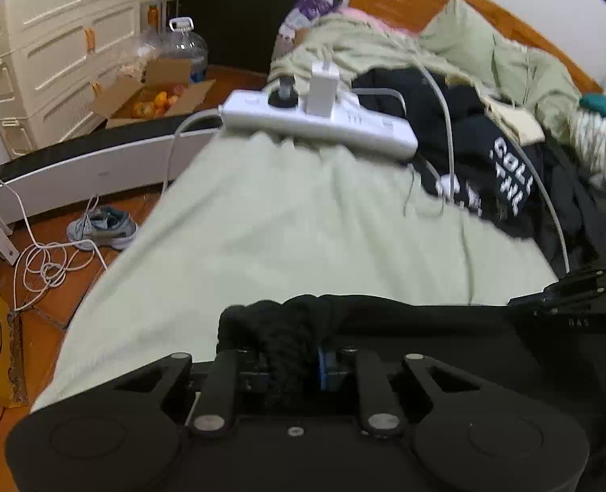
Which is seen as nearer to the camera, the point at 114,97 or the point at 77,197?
the point at 77,197

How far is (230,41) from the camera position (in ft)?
4.45

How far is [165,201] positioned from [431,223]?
259 millimetres

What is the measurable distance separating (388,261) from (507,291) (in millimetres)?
153

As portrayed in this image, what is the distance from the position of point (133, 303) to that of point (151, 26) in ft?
5.33

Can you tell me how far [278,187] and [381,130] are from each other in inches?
5.69

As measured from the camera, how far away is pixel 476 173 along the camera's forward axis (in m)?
0.32

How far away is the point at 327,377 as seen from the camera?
0.09m

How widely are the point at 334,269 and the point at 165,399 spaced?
0.18 metres

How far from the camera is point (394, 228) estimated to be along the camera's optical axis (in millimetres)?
269

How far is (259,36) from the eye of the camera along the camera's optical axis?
131.1cm

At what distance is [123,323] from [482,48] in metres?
1.45

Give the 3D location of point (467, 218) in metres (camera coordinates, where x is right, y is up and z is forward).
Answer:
(0.197, 0.035, 0.321)

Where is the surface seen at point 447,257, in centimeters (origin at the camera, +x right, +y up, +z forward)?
(14.0, -1.0, 26.8)

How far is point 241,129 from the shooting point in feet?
1.03

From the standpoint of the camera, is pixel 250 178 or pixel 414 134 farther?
pixel 414 134

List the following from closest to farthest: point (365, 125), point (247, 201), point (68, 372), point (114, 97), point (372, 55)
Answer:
point (68, 372) < point (247, 201) < point (365, 125) < point (372, 55) < point (114, 97)

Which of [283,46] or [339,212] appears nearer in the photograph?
[339,212]

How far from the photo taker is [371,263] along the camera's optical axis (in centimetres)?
24.1

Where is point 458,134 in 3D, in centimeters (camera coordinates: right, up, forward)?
(19.8, 14.5, 32.8)

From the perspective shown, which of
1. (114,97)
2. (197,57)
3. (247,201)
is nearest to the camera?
(247,201)

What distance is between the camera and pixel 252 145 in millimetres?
298

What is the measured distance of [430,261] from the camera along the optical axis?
0.26 metres
